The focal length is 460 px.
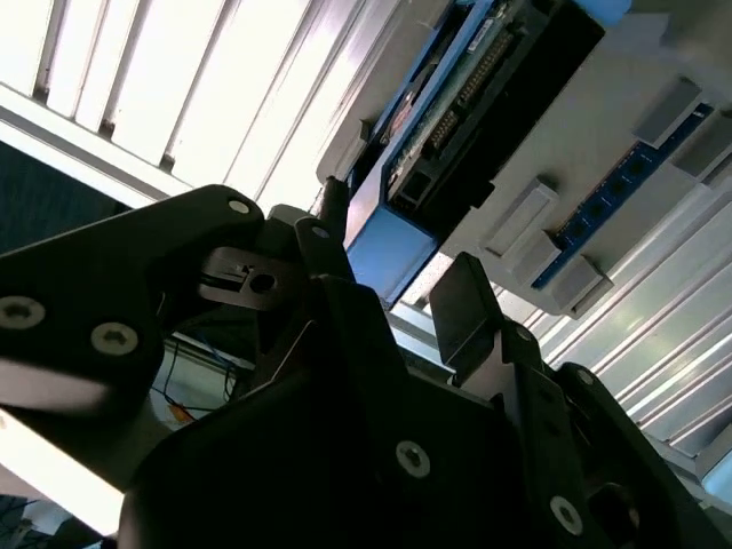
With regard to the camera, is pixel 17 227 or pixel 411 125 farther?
pixel 17 227

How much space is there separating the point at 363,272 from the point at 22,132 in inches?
10.53

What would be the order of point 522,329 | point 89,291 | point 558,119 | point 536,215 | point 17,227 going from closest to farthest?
point 89,291 → point 522,329 → point 558,119 → point 536,215 → point 17,227

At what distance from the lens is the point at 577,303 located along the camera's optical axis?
0.302 meters

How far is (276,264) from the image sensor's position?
0.105 meters

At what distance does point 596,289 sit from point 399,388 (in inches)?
10.27

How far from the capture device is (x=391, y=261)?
140 millimetres

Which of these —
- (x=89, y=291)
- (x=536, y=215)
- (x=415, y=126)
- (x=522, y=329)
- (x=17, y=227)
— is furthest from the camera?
(x=17, y=227)

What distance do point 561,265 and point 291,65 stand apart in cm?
20.0

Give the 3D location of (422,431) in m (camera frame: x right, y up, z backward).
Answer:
(0.009, -0.025, -0.070)

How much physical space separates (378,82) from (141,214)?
196 millimetres

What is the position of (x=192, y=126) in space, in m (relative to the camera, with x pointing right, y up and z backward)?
(-0.106, 0.089, -0.277)

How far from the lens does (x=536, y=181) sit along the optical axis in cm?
27.4

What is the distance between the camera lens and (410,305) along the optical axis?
1.118 ft

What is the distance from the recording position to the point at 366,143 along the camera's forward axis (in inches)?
9.53

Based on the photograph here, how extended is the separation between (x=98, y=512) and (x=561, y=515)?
6.7cm

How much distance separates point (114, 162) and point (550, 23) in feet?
0.902

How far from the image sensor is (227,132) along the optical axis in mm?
279

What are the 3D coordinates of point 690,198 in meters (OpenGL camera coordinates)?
(0.210, 0.047, -0.289)

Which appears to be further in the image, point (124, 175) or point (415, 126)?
point (124, 175)

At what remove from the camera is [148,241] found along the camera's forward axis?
8.6 cm

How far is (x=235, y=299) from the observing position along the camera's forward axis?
0.105 m
